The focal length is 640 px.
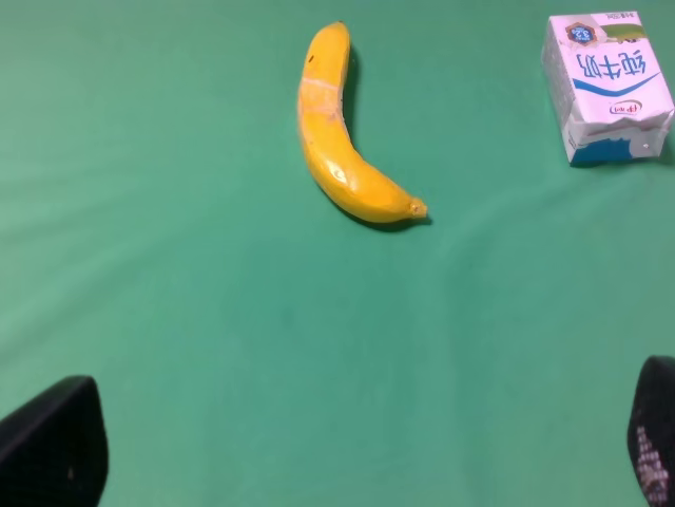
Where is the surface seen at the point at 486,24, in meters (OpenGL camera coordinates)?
(0.114, 0.183, -0.509)

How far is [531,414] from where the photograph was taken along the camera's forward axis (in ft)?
1.131

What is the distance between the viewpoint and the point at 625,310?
0.378 metres

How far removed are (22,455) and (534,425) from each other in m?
0.293

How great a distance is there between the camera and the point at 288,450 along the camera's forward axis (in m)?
0.333

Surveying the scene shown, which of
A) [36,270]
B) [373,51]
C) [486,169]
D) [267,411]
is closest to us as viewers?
[267,411]

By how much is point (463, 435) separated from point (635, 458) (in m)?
0.223

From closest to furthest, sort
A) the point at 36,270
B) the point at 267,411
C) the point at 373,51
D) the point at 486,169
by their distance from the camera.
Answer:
1. the point at 267,411
2. the point at 36,270
3. the point at 486,169
4. the point at 373,51

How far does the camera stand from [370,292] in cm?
38.2

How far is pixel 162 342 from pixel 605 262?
0.268 m

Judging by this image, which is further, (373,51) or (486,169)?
(373,51)

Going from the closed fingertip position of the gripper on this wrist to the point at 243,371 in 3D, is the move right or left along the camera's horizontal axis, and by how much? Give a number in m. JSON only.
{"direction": "left", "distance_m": 0.058}

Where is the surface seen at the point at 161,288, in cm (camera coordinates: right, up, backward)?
(-10.7, -1.9, -38.2)

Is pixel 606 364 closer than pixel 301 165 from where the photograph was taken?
Yes

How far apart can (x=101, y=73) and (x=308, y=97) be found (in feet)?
0.538

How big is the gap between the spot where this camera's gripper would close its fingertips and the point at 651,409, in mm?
53

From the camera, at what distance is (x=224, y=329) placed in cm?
36.9

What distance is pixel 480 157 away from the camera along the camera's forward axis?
437 millimetres

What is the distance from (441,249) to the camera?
1.306 feet

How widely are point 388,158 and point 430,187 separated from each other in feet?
0.120

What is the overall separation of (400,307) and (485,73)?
20.9 centimetres

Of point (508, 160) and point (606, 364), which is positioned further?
point (508, 160)

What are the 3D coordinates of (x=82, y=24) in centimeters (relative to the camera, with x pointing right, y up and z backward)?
(-20.2, 18.1, -50.2)

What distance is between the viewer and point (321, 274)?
388 mm

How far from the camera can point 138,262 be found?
39.1 cm

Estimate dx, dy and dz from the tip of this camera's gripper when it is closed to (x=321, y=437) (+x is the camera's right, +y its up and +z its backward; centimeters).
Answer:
(-1.4, -6.4, -21.3)

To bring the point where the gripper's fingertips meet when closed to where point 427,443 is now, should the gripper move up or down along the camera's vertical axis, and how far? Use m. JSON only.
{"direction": "down", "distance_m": 0.067}
